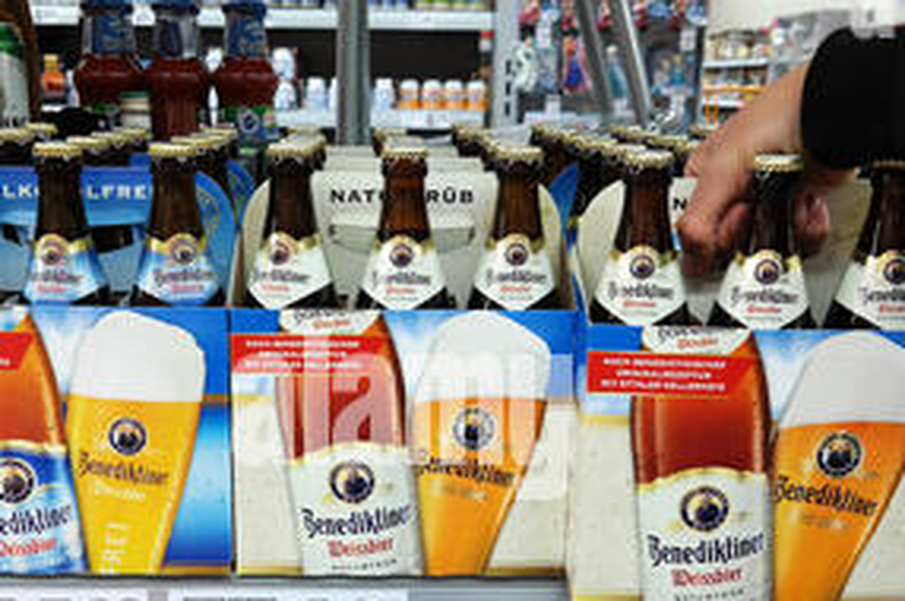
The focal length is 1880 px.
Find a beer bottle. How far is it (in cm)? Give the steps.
Position in the image: (643, 251)
Opposite edges: (640, 324), (647, 150)
Apparent span = sqrt((647 - 640)^2 + (324 - 150)^2) = 174 px
Physical span ≈ 10.5 cm
Depth = focal length * physical span / apparent span = 1880 * 10.5 / 174 = 113.4 cm
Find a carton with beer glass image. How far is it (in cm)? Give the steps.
Position in the image: (400, 396)
Opposite edges: (403, 574), (422, 156)
Apparent span = sqrt((422 - 403)^2 + (574 - 156)^2) = 418 px
Physical span ≈ 24.9 cm
Depth = focal length * physical span / apparent span = 1880 * 24.9 / 418 = 112.0 cm
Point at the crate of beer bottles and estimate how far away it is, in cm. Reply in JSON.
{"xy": [754, 396], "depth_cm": 107.4}
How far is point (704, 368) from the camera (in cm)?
106.8
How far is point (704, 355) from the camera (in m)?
1.067
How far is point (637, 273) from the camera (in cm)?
113.3
